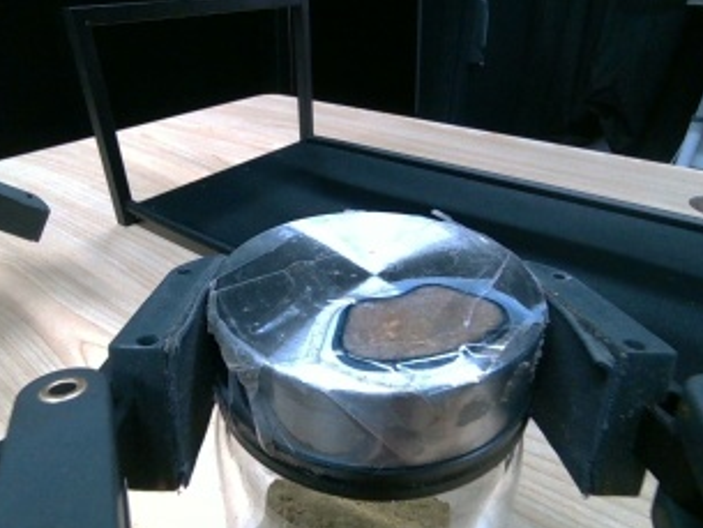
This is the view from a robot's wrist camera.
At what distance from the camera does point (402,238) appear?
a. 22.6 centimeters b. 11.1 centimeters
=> b.
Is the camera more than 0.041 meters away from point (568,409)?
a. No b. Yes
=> b.
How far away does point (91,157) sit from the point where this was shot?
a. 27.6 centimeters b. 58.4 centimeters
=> b.
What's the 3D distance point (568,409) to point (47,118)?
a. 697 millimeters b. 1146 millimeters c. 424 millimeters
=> b.
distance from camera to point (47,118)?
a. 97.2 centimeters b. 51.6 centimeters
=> a.
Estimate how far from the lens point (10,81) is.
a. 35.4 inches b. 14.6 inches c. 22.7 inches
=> a.
